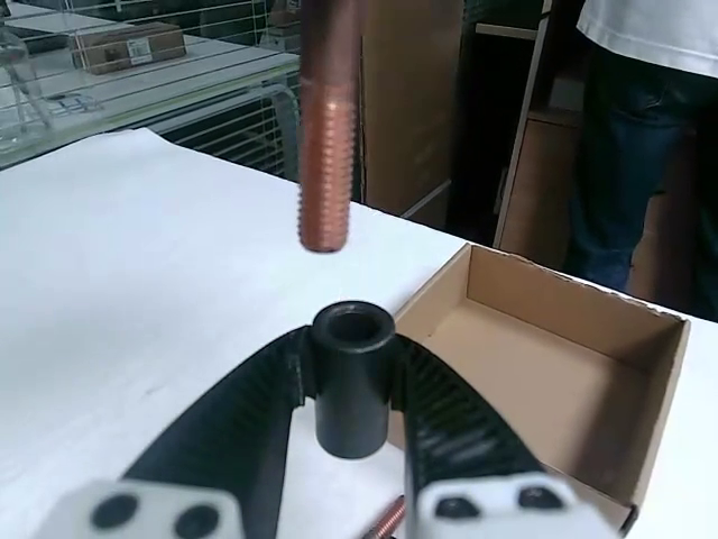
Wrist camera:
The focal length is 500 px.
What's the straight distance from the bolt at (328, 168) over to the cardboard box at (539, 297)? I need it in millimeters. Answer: about 324 mm
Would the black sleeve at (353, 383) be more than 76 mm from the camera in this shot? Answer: yes
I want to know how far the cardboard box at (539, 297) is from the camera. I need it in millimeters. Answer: about 381 mm
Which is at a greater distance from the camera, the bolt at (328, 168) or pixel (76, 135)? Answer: pixel (76, 135)
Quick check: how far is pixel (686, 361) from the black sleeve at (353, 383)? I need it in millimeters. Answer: about 343 mm
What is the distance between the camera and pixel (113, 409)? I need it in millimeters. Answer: about 315 mm
